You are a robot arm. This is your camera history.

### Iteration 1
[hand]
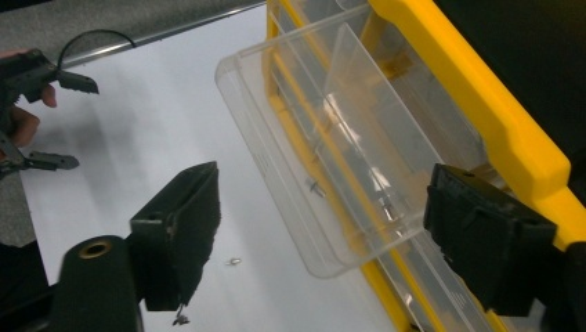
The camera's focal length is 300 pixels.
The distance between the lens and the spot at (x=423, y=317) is 29.5 cm.
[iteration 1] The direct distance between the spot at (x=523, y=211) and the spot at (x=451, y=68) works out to 9.7 cm.

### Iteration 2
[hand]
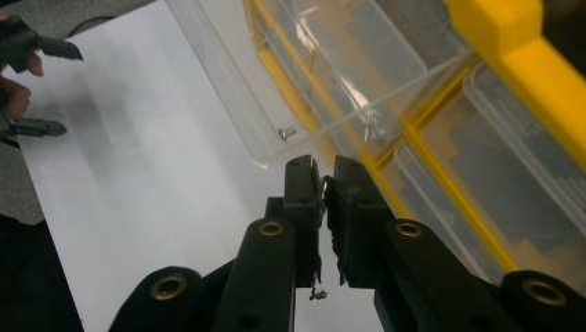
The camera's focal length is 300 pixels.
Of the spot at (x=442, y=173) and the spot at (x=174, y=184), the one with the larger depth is the spot at (x=174, y=184).
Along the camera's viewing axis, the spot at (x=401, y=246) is 6.5 cm out.
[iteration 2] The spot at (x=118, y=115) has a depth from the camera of 44.2 cm.
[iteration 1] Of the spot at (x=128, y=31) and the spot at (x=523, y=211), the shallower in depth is the spot at (x=523, y=211).
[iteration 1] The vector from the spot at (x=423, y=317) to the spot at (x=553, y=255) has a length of 27.4 cm.
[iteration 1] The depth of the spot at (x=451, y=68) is 14.4 cm.
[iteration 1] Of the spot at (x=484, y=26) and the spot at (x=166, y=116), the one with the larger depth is the spot at (x=166, y=116).
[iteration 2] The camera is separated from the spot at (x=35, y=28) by 121.9 cm.
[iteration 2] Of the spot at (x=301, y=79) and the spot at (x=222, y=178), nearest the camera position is the spot at (x=301, y=79).
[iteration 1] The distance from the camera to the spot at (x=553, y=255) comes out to 6.5 cm.
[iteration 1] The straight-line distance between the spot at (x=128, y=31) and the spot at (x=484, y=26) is 141.9 cm.
